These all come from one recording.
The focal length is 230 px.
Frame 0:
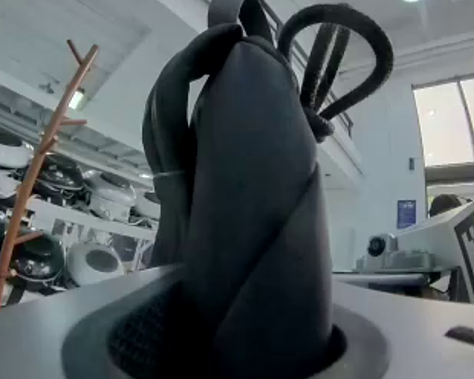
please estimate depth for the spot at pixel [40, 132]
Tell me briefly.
1.20 m, roughly.
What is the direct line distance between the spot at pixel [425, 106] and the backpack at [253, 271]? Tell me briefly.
Around 5.30 m.
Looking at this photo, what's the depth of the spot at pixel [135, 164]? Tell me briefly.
That's 1.76 m.
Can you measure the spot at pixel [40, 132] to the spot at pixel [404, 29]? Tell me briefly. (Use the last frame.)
Around 6.07 m, point to point.
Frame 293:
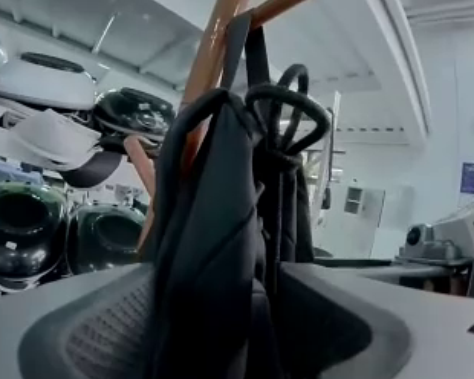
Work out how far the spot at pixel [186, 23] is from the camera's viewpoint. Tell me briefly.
It's roughly 0.51 m from the lens.
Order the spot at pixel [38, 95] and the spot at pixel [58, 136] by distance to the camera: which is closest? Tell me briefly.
The spot at pixel [58, 136] is the nearer one.
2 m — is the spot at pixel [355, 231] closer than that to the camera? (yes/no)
No
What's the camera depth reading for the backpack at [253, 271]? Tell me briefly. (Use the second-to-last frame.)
0.08 m or so.
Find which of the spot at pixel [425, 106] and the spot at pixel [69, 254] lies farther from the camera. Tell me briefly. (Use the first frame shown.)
The spot at pixel [425, 106], it's more distant.
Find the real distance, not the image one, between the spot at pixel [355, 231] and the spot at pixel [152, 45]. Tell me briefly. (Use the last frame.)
The distance is about 3.88 m.
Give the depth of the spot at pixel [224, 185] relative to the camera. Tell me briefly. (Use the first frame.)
Close to 0.09 m.
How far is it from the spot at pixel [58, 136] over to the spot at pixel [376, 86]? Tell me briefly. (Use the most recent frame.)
Roughly 2.77 m in a straight line.
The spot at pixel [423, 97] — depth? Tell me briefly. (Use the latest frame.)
Estimated at 2.33 m.
